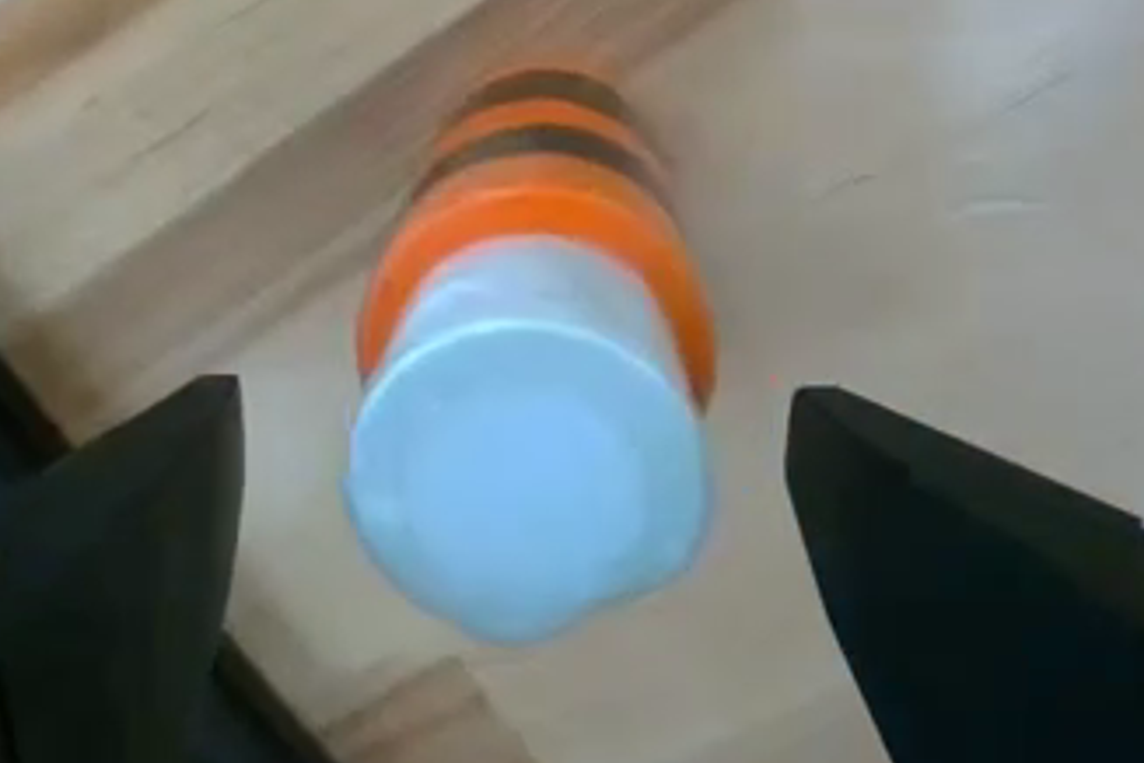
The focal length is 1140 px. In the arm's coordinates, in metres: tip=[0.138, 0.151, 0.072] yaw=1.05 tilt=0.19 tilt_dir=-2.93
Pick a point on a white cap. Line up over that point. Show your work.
White cap: at (526, 488)
Where the gripper would land: (520, 428)
Offset right in the image: about 0.001 m
Offset up in the image: about 0.005 m, ignoring height (the point only appears below the landing spot because of the viewpoint)
Image right, in the arm's axes = (cos(yaw), sin(yaw)) = (cos(1.05), sin(1.05)) = (0.498, 0.867)
Image up, in the arm's axes = (-sin(yaw), cos(yaw)) = (-0.867, 0.498)
Move = offset right * image right + offset up * image up = 0.001 * (0.498, 0.867) + 0.005 * (-0.867, 0.498) = (-0.004, 0.003) m
Target = tip + move = (0.138, 0.151) + (-0.004, 0.003) = (0.134, 0.154) m
Distance to move = sqrt((-0.004)^2 + 0.003^2) = 0.005 m
Lined up to begin with (within 0.02 m)? 0.005 < 0.02, so yes
